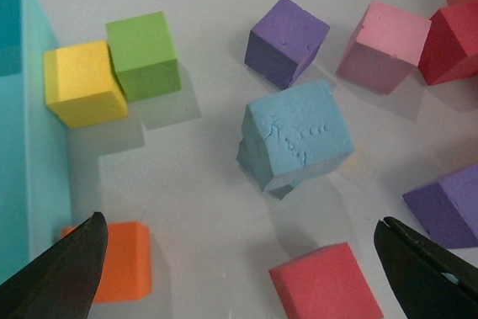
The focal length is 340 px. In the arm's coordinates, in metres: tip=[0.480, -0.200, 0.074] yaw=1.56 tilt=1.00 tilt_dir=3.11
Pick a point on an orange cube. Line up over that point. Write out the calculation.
Orange cube: at (127, 275)
Spot straight below the gripper: (202, 293)
Offset right in the image ≈ -0.060 m
Offset up in the image ≈ 0.006 m
Image right, in the arm's axes = (cos(yaw), sin(yaw)) = (cos(1.56), sin(1.56)) = (0.011, 1.000)
Image up, in the arm's axes = (-sin(yaw), cos(yaw)) = (-1.000, 0.011)
Move = offset right · image right + offset up · image up = -0.060 · (0.011, 1.000) + 0.006 · (-1.000, 0.011) = (-0.007, -0.060) m
Goal = tip + move = (0.480, -0.200) + (-0.007, -0.060) = (0.473, -0.260) m
Length of the move = √((-0.007)² + (-0.060)²) = 0.060 m
Already lined up (within 0.02 m)? 0.060 ≥ 0.02, so no
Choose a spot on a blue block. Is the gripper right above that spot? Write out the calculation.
Blue block: at (297, 139)
Spot straight below the gripper: (202, 293)
Offset right in the image ≈ 0.059 m
Offset up in the image ≈ 0.092 m
Image right, in the arm's axes = (cos(yaw), sin(yaw)) = (cos(1.56), sin(1.56)) = (0.011, 1.000)
Image up, in the arm's axes = (-sin(yaw), cos(yaw)) = (-1.000, 0.011)
Move = offset right · image right + offset up · image up = 0.059 · (0.011, 1.000) + 0.092 · (-1.000, 0.011) = (-0.091, 0.060) m
Goal = tip + move = (0.480, -0.200) + (-0.091, 0.060) = (0.389, -0.140) m
Length of the move = √((-0.091)² + 0.060²) = 0.109 m
Lined up (within 0.02 m)? 0.109 ≥ 0.02, so no
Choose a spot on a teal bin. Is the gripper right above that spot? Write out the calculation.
Teal bin: at (5, 197)
Spot straight below the gripper: (202, 293)
Offset right in the image ≈ -0.199 m
Offset up in the image ≈ 0.084 m
Image right, in the arm's axes = (cos(yaw), sin(yaw)) = (cos(1.56), sin(1.56)) = (0.011, 1.000)
Image up, in the arm's axes = (-sin(yaw), cos(yaw)) = (-1.000, 0.011)
Move = offset right · image right + offset up · image up = -0.199 · (0.011, 1.000) + 0.084 · (-1.000, 0.011) = (-0.086, -0.198) m
Goal = tip + move = (0.480, -0.200) + (-0.086, -0.198) = (0.394, -0.398) m
Length of the move = √((-0.086)² + (-0.198)²) = 0.216 m
Lined up (within 0.02 m)? 0.216 ≥ 0.02, so no
